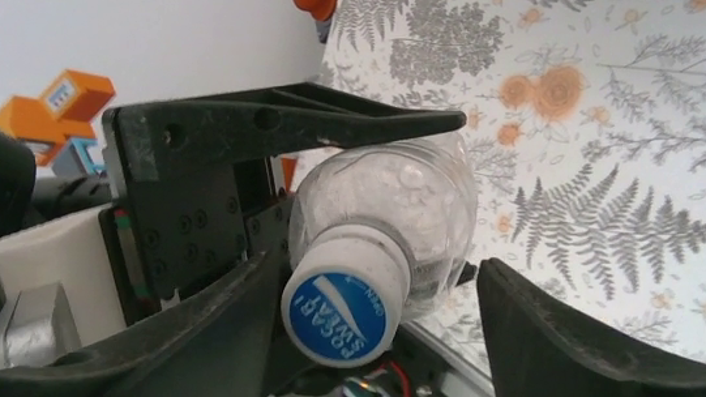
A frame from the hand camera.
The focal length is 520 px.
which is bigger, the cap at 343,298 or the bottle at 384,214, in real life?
The bottle

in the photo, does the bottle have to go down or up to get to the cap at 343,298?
Down

